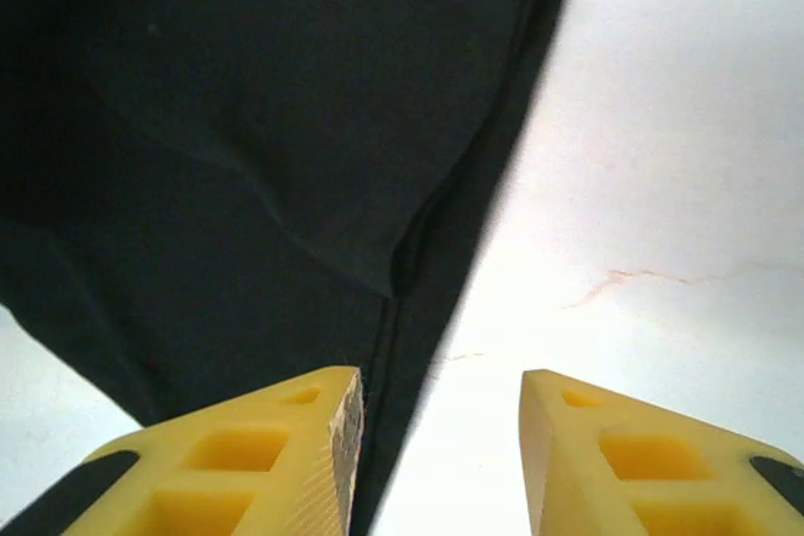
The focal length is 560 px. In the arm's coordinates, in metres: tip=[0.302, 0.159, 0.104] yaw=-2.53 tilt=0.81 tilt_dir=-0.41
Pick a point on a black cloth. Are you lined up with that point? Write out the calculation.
Black cloth: pixel (251, 126)
Spot straight below the gripper: (580, 355)
Gap right in the picture ≈ -0.145 m
Gap up in the picture ≈ 0.095 m
Picture right, in the arm's axes = (cos(yaw), sin(yaw)) = (cos(-2.53), sin(-2.53)) = (-0.819, -0.574)
Picture up, in the arm's axes = (-sin(yaw), cos(yaw)) = (0.574, -0.819)
Move = gap right * picture right + gap up * picture up = -0.145 * (-0.819, -0.574) + 0.095 * (0.574, -0.819) = (0.173, 0.005) m
Target = tip + move = (0.302, 0.159) + (0.173, 0.005) = (0.475, 0.164) m
Distance to move = sqrt(0.173^2 + 0.005^2) = 0.173 m
Lined up (within 0.02 m)? 0.173 >= 0.02, so no
